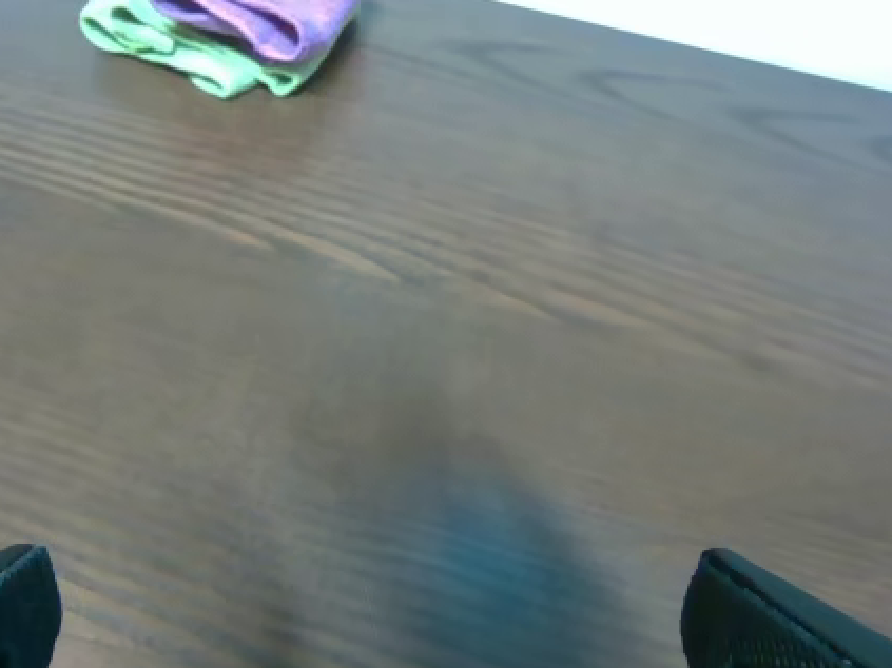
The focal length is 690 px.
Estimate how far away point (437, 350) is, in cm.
29.3
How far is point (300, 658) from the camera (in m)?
0.205
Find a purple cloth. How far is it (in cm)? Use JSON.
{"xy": [268, 3], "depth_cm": 36.8}
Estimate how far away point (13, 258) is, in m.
0.295
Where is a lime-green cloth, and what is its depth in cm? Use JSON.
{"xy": [123, 26], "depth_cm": 39.7}
